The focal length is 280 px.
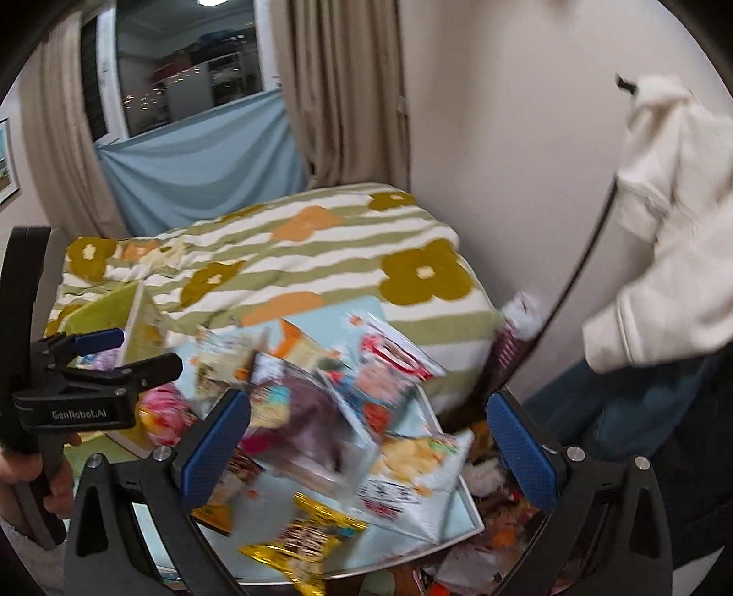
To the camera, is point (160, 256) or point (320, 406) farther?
point (160, 256)

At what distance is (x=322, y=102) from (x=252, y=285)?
0.892 metres

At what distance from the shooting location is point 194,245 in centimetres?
100.5

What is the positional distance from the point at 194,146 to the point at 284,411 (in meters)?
1.570

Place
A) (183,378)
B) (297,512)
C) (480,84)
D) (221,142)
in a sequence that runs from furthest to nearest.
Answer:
(221,142)
(480,84)
(183,378)
(297,512)

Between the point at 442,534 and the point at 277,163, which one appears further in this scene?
the point at 277,163

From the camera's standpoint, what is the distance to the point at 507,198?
76.0 cm

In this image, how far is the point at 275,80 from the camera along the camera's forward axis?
3.399 feet

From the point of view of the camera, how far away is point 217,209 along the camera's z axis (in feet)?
4.620

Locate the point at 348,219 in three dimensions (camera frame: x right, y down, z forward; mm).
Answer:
(-68, -351, 1024)

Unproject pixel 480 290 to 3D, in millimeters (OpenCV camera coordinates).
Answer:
(303, -57, 709)

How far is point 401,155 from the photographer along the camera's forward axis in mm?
1296

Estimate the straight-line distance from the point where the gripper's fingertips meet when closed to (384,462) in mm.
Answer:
153

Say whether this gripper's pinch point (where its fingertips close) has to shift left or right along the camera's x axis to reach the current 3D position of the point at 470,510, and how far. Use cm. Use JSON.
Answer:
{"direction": "right", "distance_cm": 9.8}

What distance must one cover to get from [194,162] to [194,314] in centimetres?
104.9

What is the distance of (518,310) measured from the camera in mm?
768

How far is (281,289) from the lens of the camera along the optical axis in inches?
31.31

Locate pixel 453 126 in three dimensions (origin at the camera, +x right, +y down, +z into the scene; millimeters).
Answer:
(334, -716, 877)

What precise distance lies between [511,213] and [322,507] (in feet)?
2.916

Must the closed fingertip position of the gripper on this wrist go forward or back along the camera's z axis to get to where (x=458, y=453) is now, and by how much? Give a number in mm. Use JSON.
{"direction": "forward", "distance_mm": 91}

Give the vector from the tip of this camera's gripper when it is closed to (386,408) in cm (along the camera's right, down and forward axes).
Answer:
(2.1, 7.1, 17.1)

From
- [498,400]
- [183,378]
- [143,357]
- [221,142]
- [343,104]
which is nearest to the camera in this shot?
[498,400]

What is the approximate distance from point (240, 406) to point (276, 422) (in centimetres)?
14.6

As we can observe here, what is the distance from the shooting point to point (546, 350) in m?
0.762

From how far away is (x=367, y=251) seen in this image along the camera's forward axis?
0.880 metres

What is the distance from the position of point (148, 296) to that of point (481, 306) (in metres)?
0.738

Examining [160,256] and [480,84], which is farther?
[160,256]
